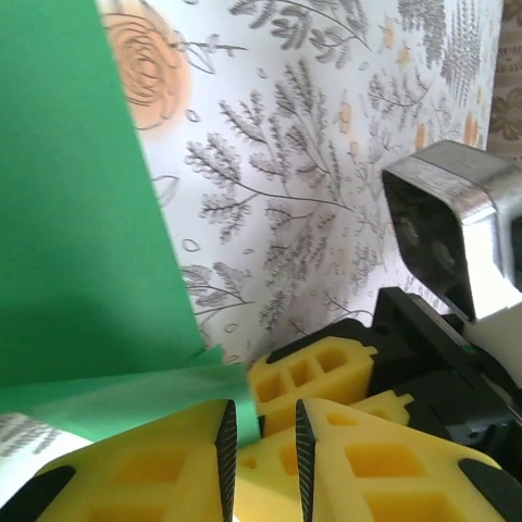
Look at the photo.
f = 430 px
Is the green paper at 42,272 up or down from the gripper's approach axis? up
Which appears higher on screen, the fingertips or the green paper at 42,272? the green paper at 42,272
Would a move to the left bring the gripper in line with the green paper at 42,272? yep
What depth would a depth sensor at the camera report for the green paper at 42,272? approx. 9.0cm
